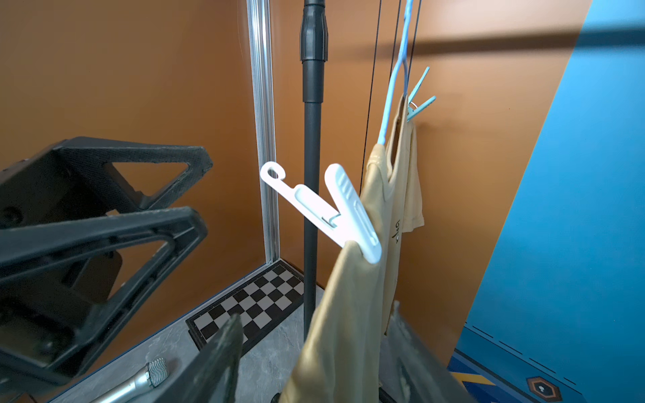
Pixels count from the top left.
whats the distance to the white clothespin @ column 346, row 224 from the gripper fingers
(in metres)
It's 0.046 metres.
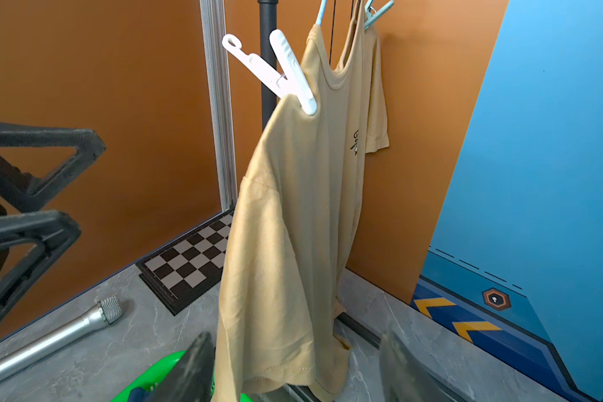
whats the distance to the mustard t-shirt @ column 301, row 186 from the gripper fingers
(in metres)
It's 0.146 metres.
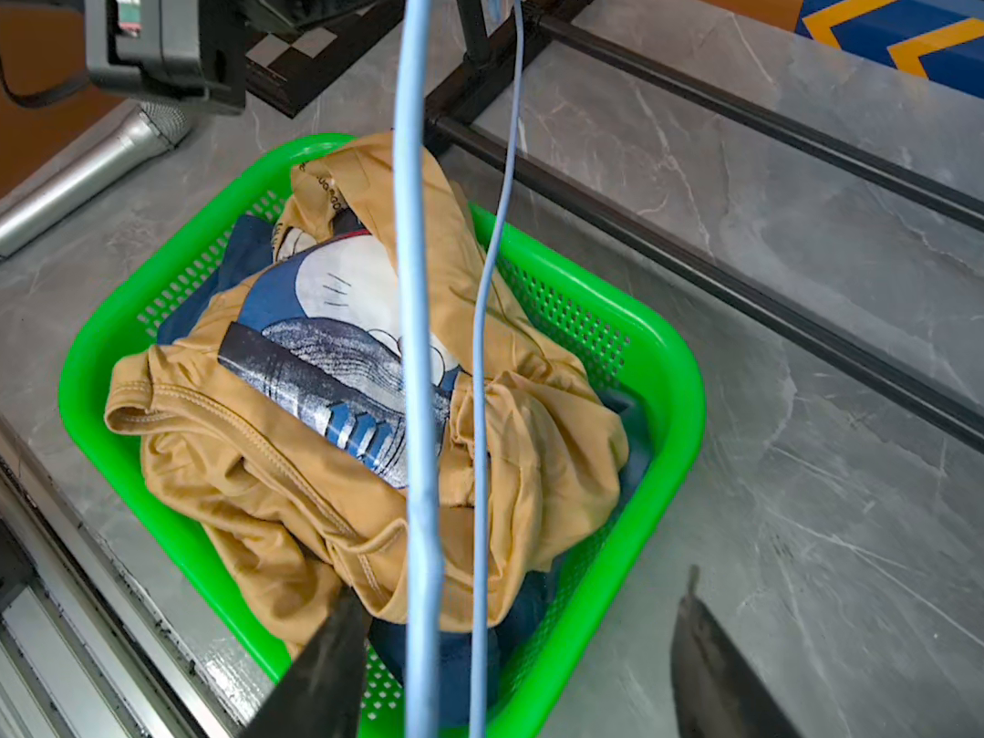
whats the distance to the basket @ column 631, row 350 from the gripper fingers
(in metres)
It's 0.299 metres.
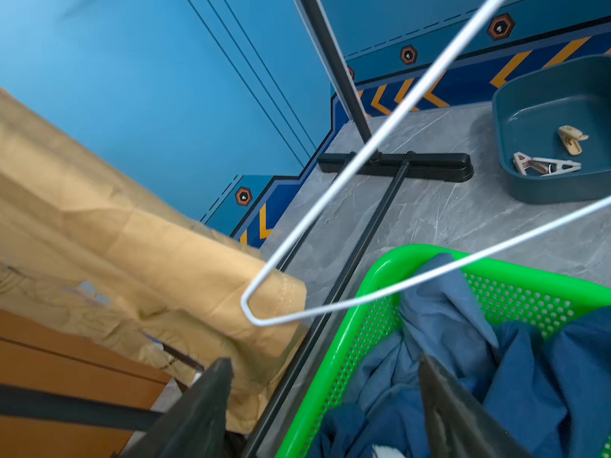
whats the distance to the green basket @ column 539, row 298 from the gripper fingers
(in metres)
It's 0.259 metres.
